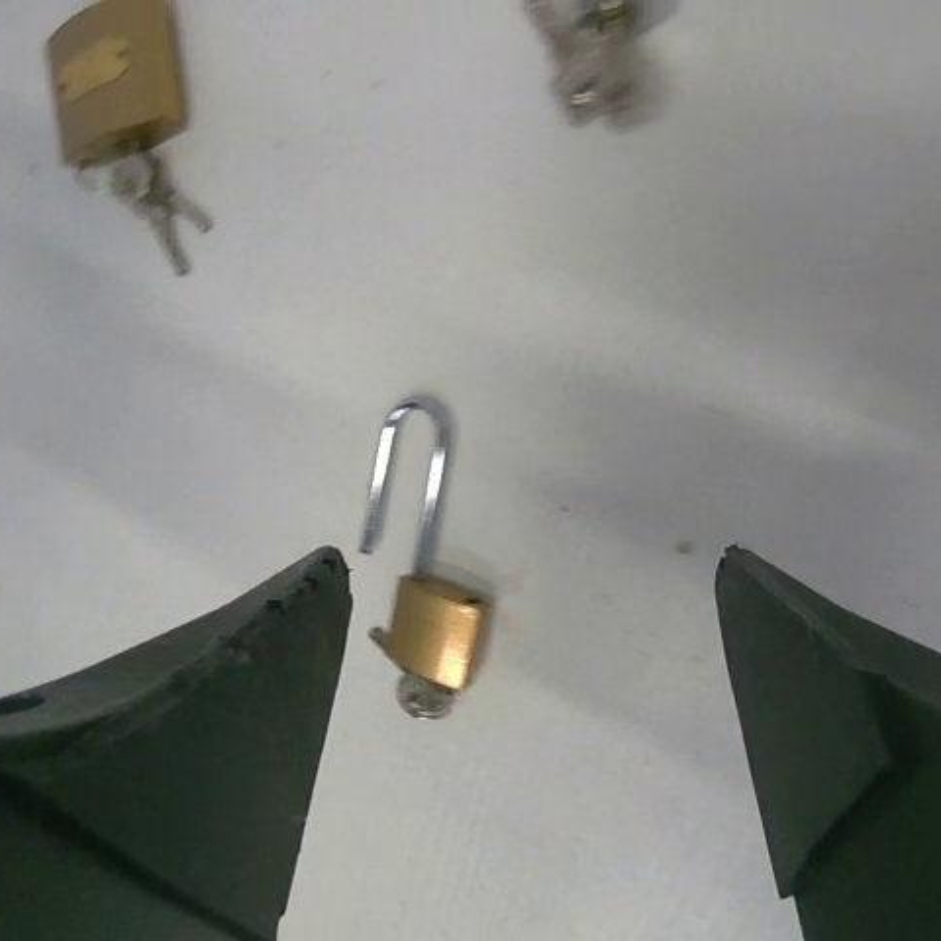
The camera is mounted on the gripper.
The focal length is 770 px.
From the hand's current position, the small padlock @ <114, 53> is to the left.
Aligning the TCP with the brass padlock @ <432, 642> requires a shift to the left.
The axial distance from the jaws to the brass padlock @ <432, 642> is 2 cm.
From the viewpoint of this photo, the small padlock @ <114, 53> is 26 cm away.
